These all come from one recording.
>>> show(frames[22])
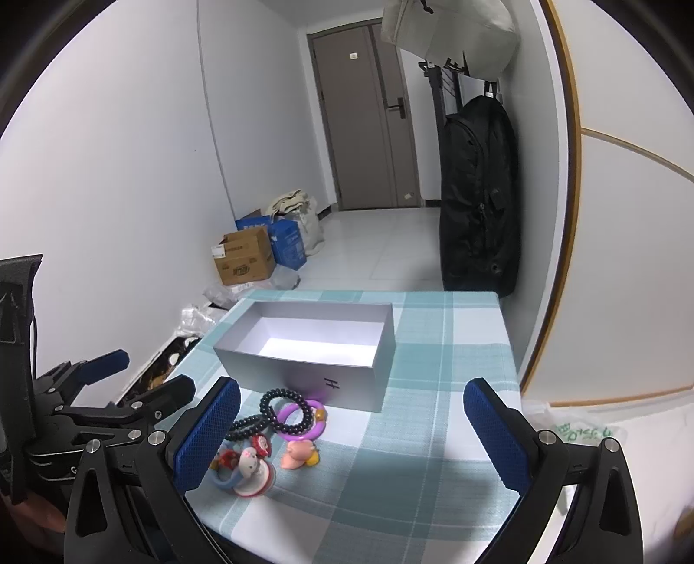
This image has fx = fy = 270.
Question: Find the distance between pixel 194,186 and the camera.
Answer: approximately 106.2 centimetres

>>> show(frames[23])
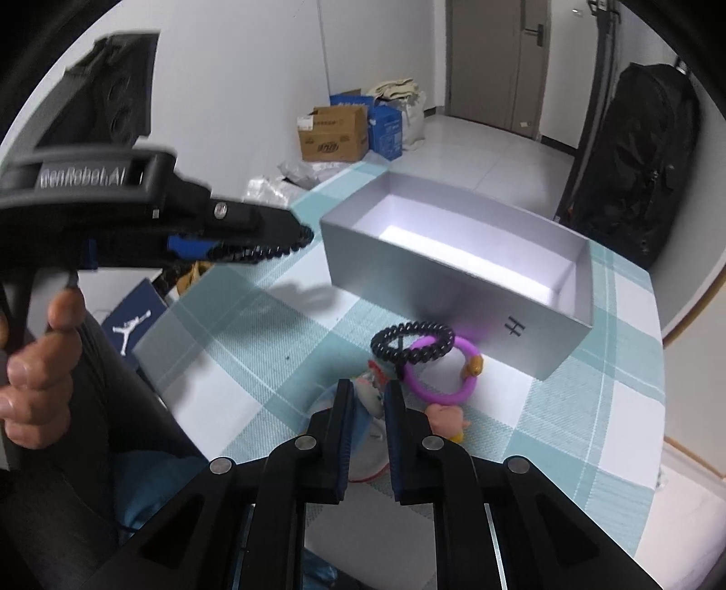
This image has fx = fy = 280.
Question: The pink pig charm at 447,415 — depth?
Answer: approximately 13.6 centimetres

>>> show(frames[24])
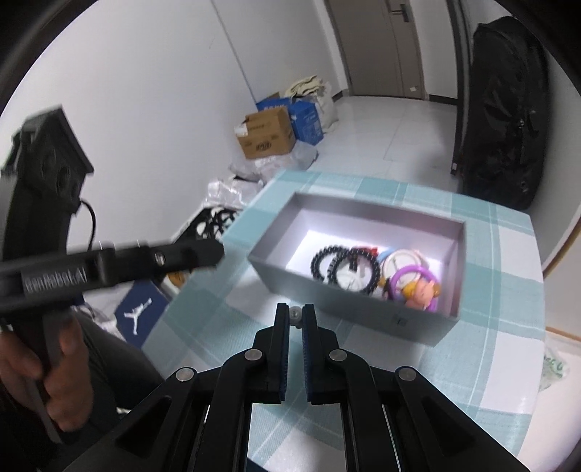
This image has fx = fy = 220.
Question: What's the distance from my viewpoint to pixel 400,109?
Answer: approximately 149.5 centimetres

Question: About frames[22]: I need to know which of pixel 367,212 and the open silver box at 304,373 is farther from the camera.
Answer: pixel 367,212

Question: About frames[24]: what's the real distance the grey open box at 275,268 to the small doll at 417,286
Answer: approximately 12.3 centimetres

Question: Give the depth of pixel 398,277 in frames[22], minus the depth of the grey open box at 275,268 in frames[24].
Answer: 114.4 centimetres

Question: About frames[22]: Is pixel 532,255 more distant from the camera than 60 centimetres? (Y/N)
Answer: N

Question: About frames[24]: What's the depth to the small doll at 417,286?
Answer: approximately 17.2 centimetres

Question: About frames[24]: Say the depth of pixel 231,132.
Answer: approximately 108.3 centimetres

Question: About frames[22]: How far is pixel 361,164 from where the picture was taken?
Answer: approximately 233.3 centimetres

